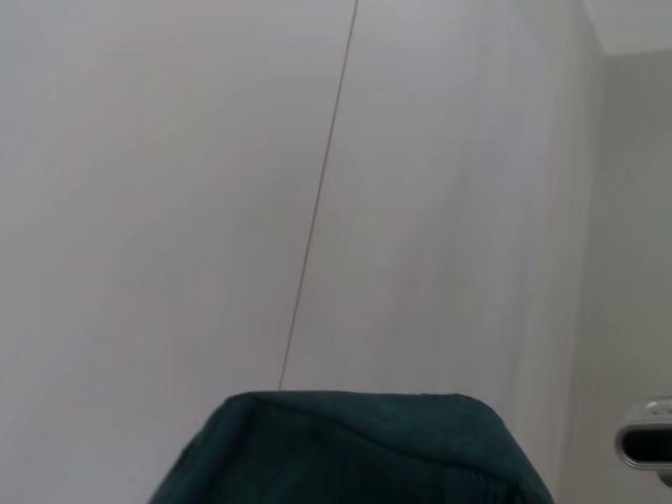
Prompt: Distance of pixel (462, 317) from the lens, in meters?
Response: 0.990 m

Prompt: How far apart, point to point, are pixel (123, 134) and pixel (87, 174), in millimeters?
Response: 45 mm

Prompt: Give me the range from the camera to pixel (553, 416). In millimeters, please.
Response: 1391 mm

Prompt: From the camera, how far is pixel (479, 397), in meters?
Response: 1.049 m

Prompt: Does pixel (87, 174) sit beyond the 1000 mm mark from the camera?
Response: nope

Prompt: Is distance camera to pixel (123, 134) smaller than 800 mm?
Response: yep

